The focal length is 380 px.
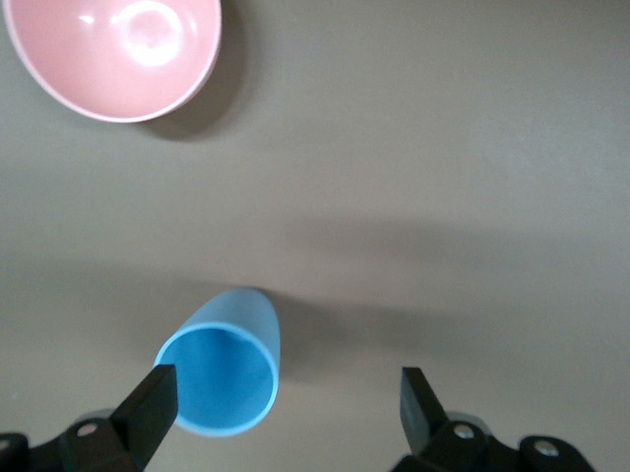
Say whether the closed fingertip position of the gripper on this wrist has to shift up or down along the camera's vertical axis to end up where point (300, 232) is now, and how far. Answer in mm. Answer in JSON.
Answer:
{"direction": "up", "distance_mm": 64}

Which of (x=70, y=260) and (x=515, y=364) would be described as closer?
(x=70, y=260)

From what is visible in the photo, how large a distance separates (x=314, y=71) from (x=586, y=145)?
23.2cm

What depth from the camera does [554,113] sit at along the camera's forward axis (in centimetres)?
30.8

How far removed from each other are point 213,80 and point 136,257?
16.3 cm

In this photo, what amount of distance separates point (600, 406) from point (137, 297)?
44.6cm

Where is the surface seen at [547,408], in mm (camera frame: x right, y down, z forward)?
(221, 164, 361)

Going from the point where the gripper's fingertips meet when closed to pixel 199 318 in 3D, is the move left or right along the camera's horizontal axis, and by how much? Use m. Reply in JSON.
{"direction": "left", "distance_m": 0.067}

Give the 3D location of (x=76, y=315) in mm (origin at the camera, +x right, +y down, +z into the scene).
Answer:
(-218, 70, 341)

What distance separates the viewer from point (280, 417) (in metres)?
0.363

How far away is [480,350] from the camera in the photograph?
0.349 meters

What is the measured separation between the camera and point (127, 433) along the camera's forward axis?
0.113 meters

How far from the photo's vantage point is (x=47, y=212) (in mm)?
322

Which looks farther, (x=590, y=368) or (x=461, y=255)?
(x=590, y=368)

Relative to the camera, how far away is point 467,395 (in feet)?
1.176

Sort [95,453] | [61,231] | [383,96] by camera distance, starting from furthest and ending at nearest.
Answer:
[61,231]
[383,96]
[95,453]

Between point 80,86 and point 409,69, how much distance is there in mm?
246

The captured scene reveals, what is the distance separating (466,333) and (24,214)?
40.1 cm

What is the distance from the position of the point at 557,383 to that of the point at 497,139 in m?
0.236

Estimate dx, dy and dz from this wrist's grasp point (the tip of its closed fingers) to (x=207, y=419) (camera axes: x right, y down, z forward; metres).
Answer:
(-0.063, 0.063, 0.091)

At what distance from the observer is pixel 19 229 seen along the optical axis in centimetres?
32.4

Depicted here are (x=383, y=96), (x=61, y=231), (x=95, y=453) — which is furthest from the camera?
(x=61, y=231)

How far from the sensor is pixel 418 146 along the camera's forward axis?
312mm

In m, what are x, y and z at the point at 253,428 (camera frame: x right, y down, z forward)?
(-0.062, 0.184, 0.365)

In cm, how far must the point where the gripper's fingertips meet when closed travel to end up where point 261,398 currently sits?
11.1

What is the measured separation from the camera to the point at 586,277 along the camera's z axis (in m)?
0.336

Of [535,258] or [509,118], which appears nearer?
[509,118]
